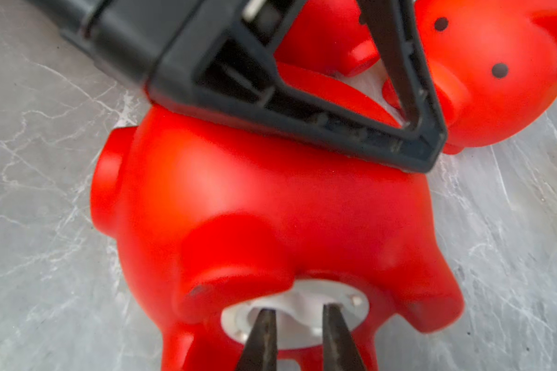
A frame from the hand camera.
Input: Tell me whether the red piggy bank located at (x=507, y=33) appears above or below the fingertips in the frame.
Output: In the frame, the red piggy bank located at (x=507, y=33) is above the fingertips.
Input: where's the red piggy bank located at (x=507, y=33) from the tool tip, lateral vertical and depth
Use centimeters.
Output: 10.0 centimetres to the right, 6.5 centimetres up and 9.8 centimetres forward, gripper frame.
